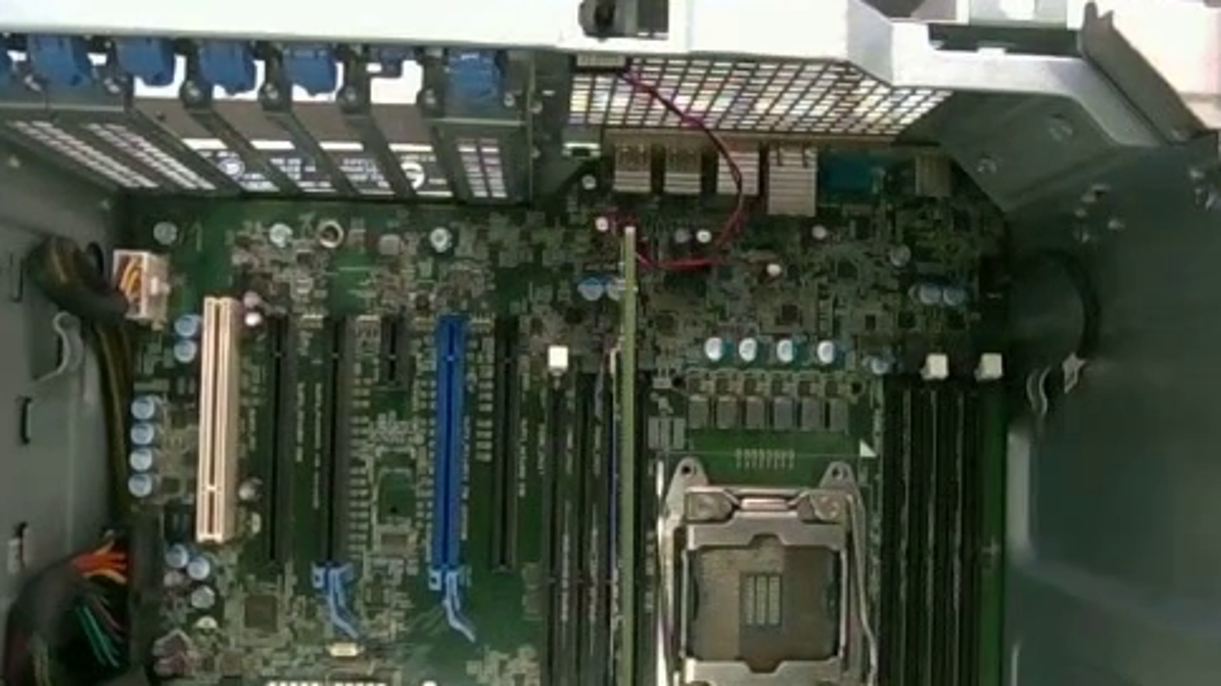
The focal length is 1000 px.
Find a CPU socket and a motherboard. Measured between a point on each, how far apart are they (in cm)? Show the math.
CPU socket: at (765, 631), depth ≈ 36.6 cm
Motherboard: at (503, 475), depth ≈ 36.1 cm
Difference in the image plane ≈ 11.2 cm
Depth difference = 36.6 − 36.1 = 0.5 cm
Straight-line distance = √(difference in the image plane² + depth difference²) = √(11.2² + 0.5²) = 11.2 cm
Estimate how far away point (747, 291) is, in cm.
37.2
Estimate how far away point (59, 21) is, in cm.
21.4
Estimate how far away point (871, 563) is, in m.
0.370
